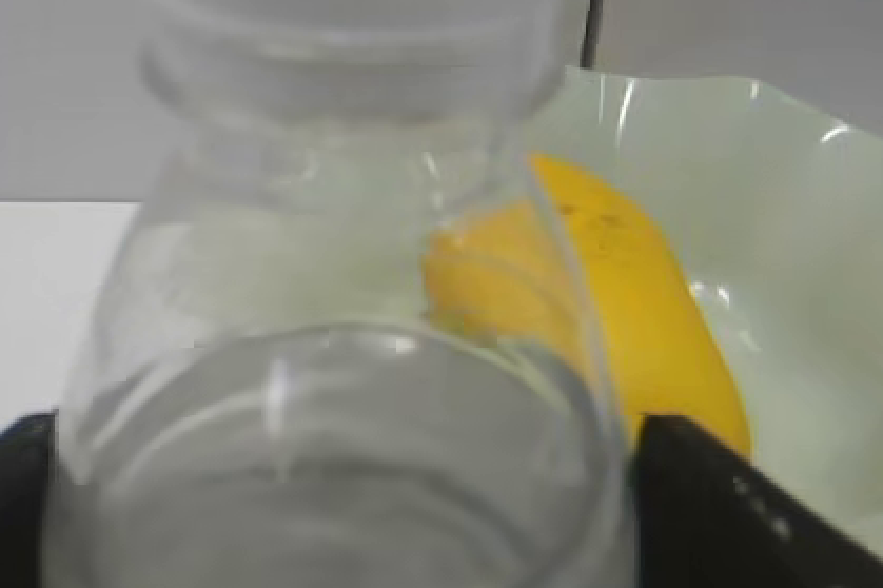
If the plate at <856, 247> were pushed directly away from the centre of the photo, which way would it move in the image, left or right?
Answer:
Right.
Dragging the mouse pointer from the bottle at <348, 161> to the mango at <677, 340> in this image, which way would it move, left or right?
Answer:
Right.
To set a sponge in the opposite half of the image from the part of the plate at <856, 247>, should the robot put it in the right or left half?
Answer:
Left.
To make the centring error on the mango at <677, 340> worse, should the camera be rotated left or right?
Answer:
Left.
